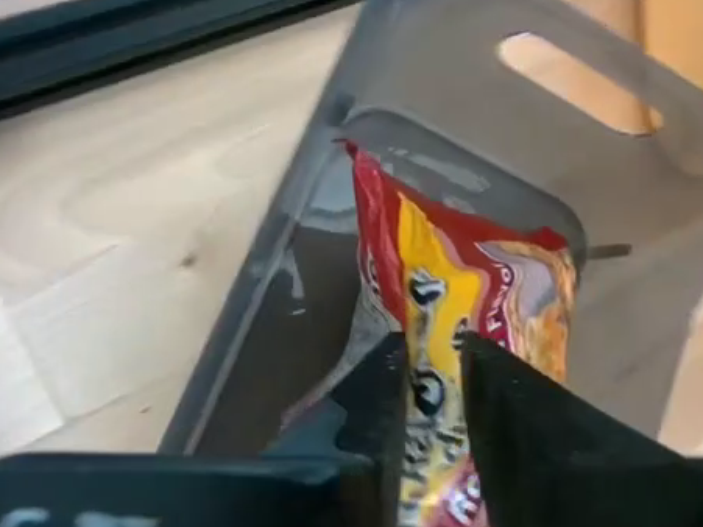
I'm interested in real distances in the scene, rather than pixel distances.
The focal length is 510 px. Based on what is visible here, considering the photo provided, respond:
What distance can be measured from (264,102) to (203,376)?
3.96 inches

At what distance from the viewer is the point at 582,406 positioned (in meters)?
0.069

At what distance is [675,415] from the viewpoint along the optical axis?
0.218 meters

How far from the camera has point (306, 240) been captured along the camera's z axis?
18.8cm

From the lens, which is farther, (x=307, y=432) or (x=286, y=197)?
(x=286, y=197)

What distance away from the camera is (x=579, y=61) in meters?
0.221

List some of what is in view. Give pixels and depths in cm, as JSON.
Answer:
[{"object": "bin", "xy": [661, 242], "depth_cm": 22.3}, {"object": "red-and-yellow noodle packet", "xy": [466, 290], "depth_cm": 10.9}]

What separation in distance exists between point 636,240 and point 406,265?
162 mm

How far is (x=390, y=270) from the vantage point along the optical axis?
0.361ft

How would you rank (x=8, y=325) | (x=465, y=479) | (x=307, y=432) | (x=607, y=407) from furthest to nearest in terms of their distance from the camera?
(x=607, y=407) > (x=8, y=325) > (x=465, y=479) > (x=307, y=432)

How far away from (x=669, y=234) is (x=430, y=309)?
179 millimetres

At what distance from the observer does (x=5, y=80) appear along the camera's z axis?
15.7cm

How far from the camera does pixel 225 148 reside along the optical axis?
18.3 centimetres

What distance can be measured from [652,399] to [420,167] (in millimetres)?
147

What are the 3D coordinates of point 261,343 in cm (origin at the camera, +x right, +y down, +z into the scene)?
(-3.2, 2.8, 18.2)

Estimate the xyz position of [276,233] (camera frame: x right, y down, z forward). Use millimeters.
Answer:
(-27, -11, 185)

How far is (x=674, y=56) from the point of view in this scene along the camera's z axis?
21.7cm
